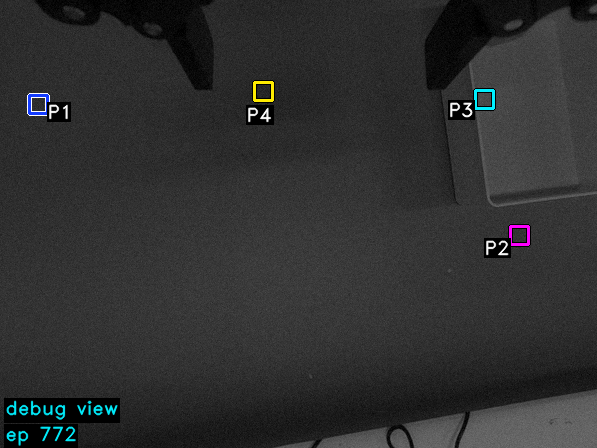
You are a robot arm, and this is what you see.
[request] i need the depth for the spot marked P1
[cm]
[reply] around 55.9 cm
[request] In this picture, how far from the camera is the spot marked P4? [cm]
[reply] around 58.7 cm
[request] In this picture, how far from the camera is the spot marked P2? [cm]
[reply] around 61.0 cm
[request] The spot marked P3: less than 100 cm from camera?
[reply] yes
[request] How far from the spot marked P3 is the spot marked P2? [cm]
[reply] around 23.8 cm
